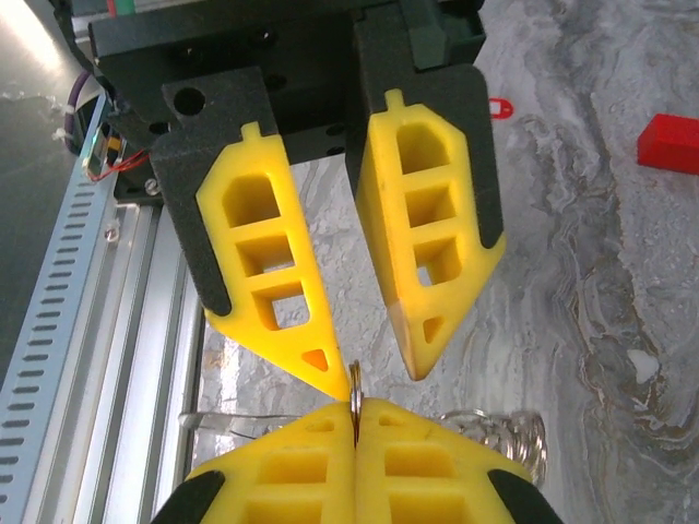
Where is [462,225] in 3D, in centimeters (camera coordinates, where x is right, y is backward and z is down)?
(2.5, -9.5, -0.8)

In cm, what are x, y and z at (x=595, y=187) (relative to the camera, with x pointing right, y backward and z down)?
(19.7, -34.0, -6.0)

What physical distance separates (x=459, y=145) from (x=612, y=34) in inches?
17.96

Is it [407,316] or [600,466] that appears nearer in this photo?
[407,316]

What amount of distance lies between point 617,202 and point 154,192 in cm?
37.1

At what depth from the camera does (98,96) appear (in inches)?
16.73

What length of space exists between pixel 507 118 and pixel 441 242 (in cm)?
32.9

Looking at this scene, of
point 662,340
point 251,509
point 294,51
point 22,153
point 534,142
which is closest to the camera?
point 251,509

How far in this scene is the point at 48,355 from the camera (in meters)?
0.299

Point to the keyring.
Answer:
[355, 384]

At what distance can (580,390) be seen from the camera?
26.9 cm

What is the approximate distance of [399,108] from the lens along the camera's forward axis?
0.294 feet

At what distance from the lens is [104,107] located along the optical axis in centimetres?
42.0

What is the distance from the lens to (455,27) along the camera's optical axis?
0.367ft

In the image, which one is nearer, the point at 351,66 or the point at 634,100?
the point at 351,66

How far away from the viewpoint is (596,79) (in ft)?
1.297

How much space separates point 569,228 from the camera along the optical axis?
1.060ft

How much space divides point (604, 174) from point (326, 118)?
30.7cm
